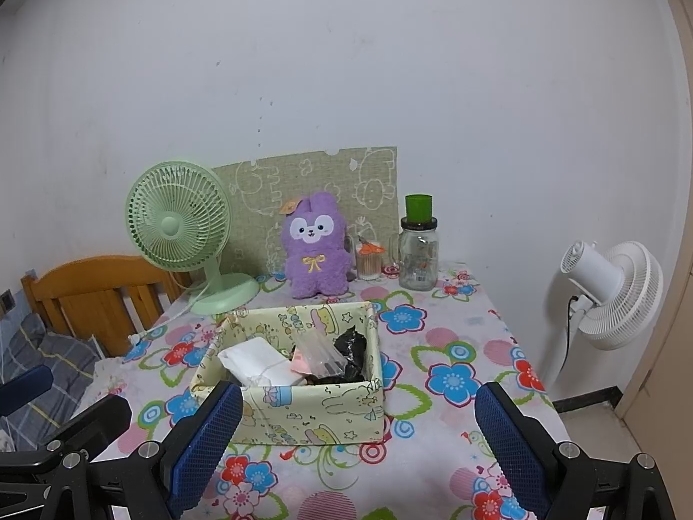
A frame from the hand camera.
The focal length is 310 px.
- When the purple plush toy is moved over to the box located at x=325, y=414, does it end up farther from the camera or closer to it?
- closer
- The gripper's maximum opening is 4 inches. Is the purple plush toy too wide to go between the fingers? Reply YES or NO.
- YES
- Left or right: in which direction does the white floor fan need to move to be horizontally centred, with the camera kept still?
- left
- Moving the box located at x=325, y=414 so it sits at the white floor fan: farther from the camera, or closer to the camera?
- farther
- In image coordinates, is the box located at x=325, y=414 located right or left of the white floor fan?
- left
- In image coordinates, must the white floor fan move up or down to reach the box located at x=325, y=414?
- down
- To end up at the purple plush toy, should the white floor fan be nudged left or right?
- left
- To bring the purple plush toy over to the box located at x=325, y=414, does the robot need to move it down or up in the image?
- down
